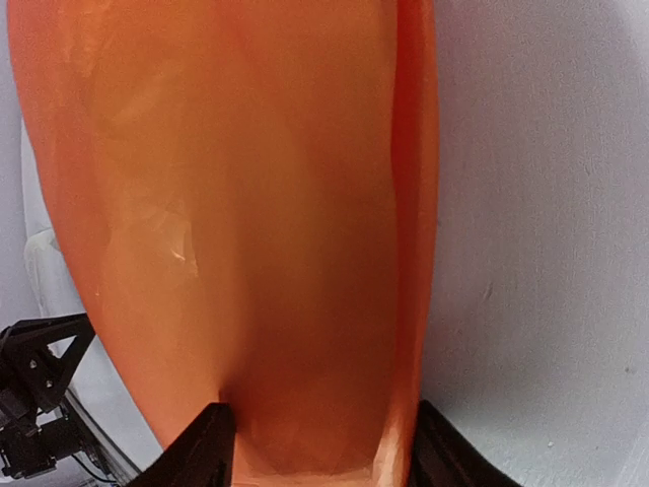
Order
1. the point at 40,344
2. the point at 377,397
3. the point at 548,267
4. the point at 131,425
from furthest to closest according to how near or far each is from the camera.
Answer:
1. the point at 131,425
2. the point at 40,344
3. the point at 377,397
4. the point at 548,267

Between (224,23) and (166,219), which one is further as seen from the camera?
(166,219)

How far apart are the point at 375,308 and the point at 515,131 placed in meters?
0.055

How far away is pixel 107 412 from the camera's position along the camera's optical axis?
31.5 cm

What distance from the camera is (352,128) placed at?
7.9cm

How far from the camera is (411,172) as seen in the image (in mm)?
77

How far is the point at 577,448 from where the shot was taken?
6.6cm

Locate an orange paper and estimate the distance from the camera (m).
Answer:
(254,203), 0.094 m

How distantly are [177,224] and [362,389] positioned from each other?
7.8 centimetres

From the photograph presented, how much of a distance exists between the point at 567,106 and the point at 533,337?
0.055m

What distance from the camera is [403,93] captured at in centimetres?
7.3

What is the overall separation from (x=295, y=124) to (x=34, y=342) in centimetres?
27.6

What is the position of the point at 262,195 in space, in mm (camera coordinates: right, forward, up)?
(-15, 92, 13)

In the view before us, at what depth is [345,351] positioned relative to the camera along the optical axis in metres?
0.091

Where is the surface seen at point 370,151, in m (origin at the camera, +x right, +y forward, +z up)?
(0.012, 0.078, 0.021)

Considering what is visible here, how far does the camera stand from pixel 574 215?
2.51 inches

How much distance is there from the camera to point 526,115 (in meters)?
0.066

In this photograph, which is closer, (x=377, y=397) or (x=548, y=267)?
(x=548, y=267)
